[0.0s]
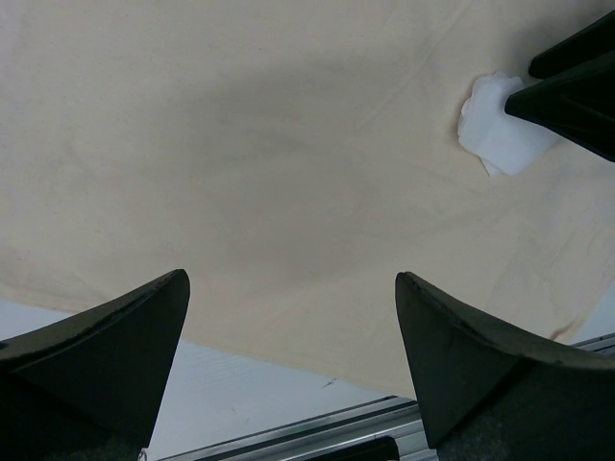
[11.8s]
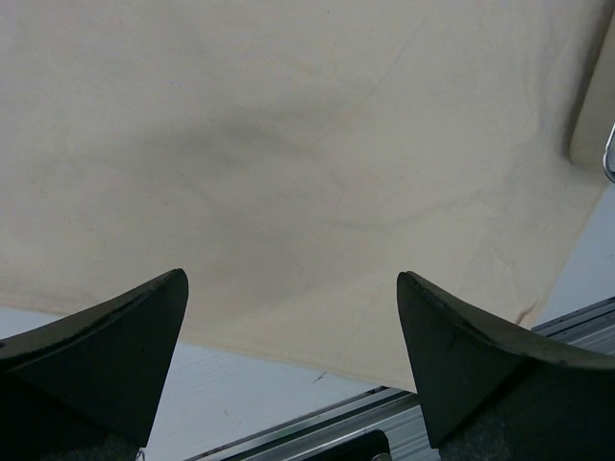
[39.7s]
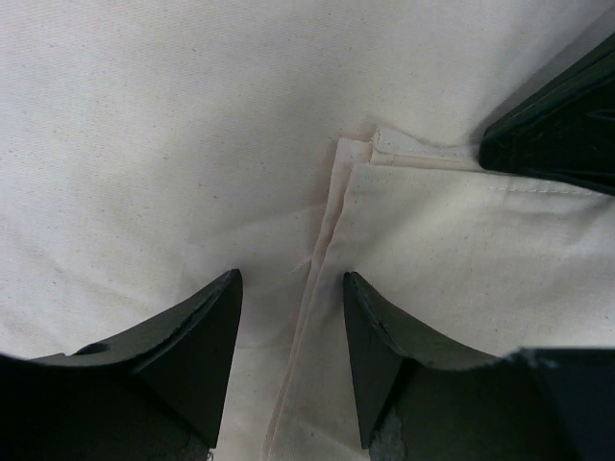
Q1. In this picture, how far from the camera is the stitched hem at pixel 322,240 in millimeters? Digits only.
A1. 149

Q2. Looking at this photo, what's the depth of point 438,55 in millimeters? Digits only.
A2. 134

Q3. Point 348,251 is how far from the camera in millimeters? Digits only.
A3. 148

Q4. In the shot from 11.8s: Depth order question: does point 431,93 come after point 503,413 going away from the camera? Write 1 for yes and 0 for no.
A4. 1

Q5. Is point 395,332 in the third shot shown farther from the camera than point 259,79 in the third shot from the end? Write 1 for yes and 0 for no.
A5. 0

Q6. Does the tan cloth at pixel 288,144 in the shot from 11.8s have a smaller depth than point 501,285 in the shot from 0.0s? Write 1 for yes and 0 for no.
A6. 1

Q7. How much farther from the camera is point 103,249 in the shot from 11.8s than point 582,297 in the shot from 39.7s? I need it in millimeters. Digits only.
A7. 115

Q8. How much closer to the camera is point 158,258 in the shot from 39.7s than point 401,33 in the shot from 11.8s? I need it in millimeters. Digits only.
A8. 145

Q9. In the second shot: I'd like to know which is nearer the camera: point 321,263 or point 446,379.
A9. point 446,379

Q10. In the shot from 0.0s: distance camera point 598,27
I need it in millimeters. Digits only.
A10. 234

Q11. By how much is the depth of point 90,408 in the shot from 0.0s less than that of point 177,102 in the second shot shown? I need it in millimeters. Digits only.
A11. 179

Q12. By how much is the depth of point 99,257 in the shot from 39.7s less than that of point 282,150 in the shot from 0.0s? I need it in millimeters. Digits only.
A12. 126

